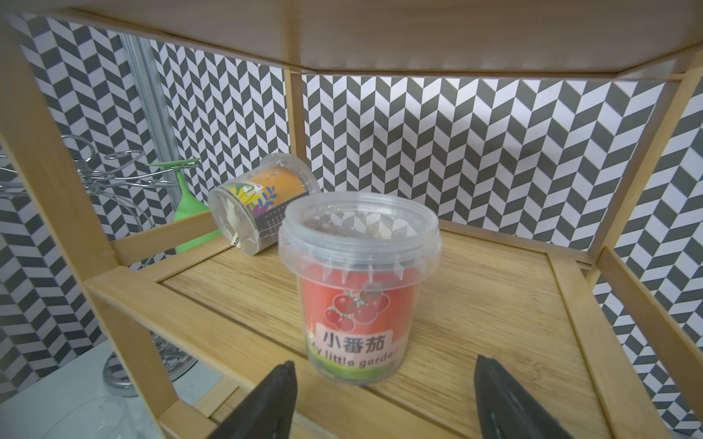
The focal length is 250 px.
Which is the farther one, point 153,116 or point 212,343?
point 153,116

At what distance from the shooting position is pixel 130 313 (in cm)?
14.1

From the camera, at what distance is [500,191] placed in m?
0.38

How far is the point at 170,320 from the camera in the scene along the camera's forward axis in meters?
0.14

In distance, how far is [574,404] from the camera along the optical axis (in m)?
0.12

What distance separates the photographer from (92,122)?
0.48 meters

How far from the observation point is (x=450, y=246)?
241mm

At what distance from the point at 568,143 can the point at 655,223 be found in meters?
0.15

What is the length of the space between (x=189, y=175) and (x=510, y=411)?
2.411ft

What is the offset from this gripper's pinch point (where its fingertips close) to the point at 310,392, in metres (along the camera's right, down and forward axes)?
(-0.024, 0.016, 0.011)

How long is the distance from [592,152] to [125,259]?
1.655 feet

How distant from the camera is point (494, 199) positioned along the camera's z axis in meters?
0.39

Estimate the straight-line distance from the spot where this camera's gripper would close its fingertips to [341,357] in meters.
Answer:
0.02

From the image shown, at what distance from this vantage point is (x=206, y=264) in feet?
0.62

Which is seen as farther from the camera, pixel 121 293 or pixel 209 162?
pixel 209 162

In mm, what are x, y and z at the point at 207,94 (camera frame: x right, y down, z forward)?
(-309, -245, 486)

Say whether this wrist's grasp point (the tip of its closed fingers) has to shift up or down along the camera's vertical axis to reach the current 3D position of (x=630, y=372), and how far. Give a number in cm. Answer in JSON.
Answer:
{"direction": "down", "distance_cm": 2.2}

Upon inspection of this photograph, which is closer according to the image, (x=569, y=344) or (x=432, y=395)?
(x=432, y=395)

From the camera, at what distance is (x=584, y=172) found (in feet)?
1.08

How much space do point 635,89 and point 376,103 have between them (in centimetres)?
31.5

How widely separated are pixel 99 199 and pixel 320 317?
2.230 feet

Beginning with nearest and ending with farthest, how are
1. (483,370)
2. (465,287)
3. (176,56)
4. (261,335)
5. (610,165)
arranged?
(483,370)
(261,335)
(465,287)
(610,165)
(176,56)

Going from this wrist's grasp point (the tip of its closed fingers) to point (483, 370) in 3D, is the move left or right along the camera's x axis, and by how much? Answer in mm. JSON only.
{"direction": "right", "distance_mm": 40}

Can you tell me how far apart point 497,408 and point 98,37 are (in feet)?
2.50

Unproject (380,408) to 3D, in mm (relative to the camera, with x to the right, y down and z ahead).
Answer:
(7, 72, 105)

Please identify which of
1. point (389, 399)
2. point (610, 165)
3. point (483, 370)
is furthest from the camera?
point (610, 165)

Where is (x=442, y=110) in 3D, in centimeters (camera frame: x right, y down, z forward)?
(11.7, -16.1, 36.7)
